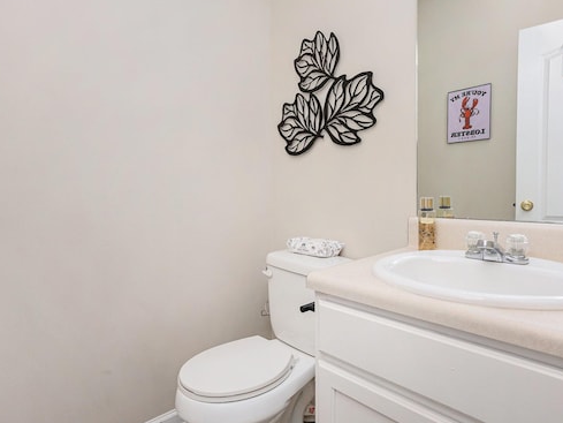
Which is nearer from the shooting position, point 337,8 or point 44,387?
point 44,387

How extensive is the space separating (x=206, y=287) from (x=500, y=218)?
1192mm

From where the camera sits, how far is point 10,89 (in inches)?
42.0

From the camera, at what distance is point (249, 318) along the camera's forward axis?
1721mm

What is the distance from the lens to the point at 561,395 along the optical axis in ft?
1.81

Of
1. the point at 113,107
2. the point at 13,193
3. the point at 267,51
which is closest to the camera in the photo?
the point at 13,193

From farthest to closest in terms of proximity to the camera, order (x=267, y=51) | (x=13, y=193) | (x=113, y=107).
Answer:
(x=267, y=51), (x=113, y=107), (x=13, y=193)

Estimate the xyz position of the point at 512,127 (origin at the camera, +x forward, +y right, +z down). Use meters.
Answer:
(1.08, 0.72, -0.26)

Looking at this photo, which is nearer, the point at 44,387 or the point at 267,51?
the point at 44,387

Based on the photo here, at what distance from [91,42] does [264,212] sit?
41.5 inches

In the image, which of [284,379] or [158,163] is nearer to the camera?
[284,379]

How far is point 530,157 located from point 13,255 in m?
1.68

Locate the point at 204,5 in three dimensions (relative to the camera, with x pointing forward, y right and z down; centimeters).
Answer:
(152, -35, -94)

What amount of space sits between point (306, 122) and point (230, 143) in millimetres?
382

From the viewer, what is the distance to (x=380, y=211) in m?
1.37

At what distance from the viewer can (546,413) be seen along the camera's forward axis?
0.56m

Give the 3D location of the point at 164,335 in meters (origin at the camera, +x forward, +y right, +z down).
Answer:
(1.42, -0.51, 0.54)

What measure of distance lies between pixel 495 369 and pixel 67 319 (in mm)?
1303

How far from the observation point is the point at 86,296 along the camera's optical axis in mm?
1224

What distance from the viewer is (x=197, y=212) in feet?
4.97

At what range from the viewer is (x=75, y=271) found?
3.92 feet

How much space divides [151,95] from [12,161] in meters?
0.56

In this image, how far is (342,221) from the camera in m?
1.50
